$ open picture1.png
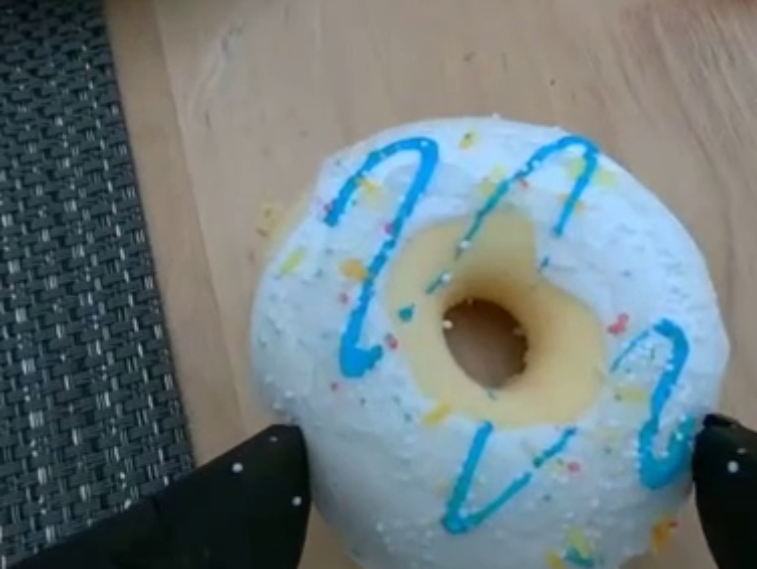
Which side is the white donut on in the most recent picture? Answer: Right
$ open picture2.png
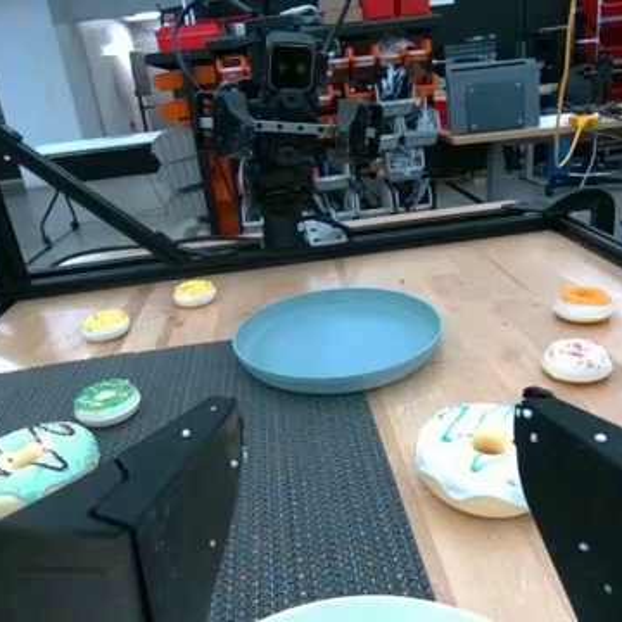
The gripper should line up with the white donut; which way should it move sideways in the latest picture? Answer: Right
